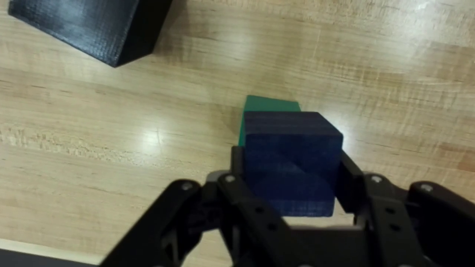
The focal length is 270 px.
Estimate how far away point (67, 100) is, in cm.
24.9
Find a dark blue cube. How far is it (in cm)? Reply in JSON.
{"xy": [294, 141], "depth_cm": 13.9}
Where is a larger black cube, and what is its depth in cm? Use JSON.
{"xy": [111, 28], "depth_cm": 15.6}
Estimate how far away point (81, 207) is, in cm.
29.6
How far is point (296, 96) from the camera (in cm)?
23.4
